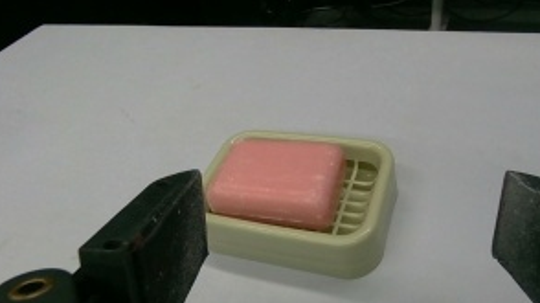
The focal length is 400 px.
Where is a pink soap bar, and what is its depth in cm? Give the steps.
Location: (276, 184)
Edge pixels: (216, 172), (339, 189)
Apparent size = √((339 - 216)² + (189 - 172)²) = 124 px
True size ≈ 7.7 cm
Depth = focal length × true size / apparent size = 400 × 7.7 / 124 = 24.8 cm
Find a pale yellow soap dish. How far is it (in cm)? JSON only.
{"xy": [338, 252], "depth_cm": 21.7}
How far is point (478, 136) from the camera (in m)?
0.292
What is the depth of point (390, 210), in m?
0.250
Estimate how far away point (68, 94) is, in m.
0.444
